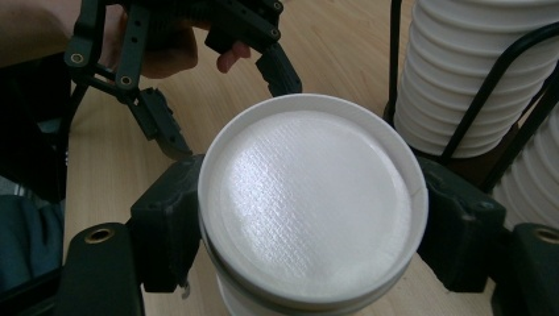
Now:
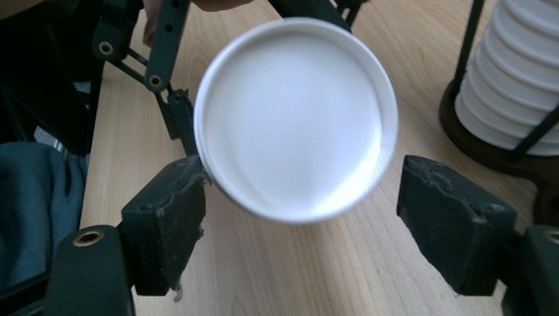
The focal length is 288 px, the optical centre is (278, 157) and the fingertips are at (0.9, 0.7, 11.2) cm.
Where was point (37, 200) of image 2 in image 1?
[15, 254]
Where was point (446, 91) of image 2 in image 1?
[385, 108]
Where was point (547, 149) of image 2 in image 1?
[467, 151]
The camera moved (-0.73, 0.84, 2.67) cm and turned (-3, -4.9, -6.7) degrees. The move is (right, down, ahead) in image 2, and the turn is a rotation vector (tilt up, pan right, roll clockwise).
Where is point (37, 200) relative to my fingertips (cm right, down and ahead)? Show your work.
In image 1: (15, 254)
Lens distortion: small
Without the rotation = (15, 254) rotated by (3, 4.9, 6.7) degrees = (52, 204)
Parallax in x = 52 - 37 = 15 px
Pixels from centre = 52 - 278 = -226 px
Depth = (focal length · move right - pixels from centre · move ahead) / parallax = (288 · (-0.73) - (-226) · 2.67) / 15 = (-210.24 - (-603.42)) / 15 = 393.18 / 15 = 26.2 cm
Right of the camera ≈ -22.2 cm
Down from the camera ≈ 4.0 cm
Offset = (right, down, depth) - fingertips = (-22.2, 4.0, 26.2) - (0.9, 0.7, 11.2) = (-23.1, 3.3, 15.0) cm
If I closed now, would that point be between the fingertips? no
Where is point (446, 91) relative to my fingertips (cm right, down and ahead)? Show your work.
In image 1: (385, 108)
Lens distortion: small
Without the rotation = (385, 108) rotated by (3, 4.9, 6.7) degrees = (421, 105)
Parallax in x = 421 - 446 = -25 px
Pixels from centre = 421 - 278 = 143 px
Depth = (focal length · move right - pixels from centre · move ahead) / parallax = (288 · (-0.73) - 143 · 2.67) / (-25) = (-210.24 - 381.81) / (-25) = -592.05 / (-25) = 23.7 cm
Right of the camera = (x - centre x) · depth / focal length = (446 - 278) · 23.7 / 288 = 13.8 cm
Down from the camera = (y - centre y) · depth / focal length = (91 - 157) · 23.7 / 288 = -5.4 cm
Offset = (right, down, depth) - fingertips = (13.8, -5.4, 23.7) - (0.9, 0.7, 11.2) = (12.9, -6.1, 12.5) cm
If I closed now, would that point be between the fingertips? no
